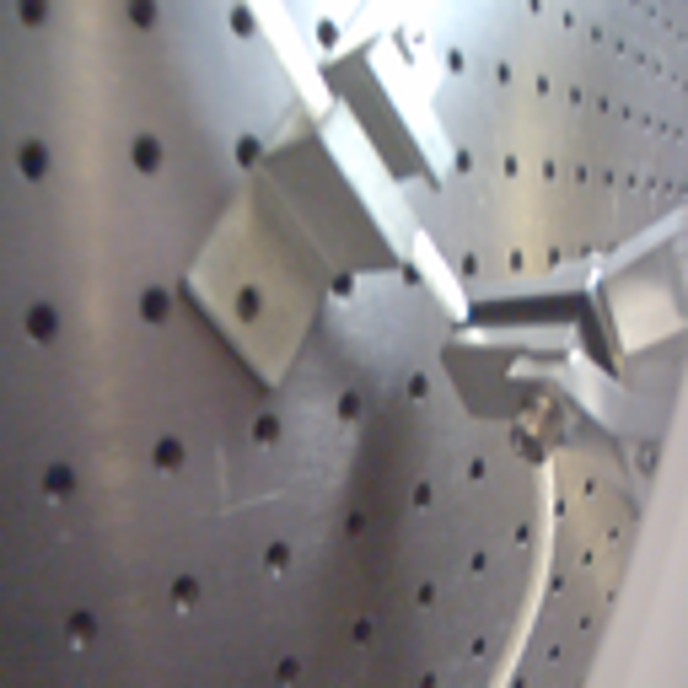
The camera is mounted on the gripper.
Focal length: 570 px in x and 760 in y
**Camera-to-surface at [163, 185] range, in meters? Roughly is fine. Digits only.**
0.12

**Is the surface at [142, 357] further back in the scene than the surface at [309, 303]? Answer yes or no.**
no

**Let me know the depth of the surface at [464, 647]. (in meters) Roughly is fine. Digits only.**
0.18

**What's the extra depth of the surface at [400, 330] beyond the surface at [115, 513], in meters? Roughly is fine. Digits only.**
0.05

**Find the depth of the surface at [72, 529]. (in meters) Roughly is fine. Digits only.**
0.11

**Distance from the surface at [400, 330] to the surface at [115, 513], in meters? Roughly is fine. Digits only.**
0.09

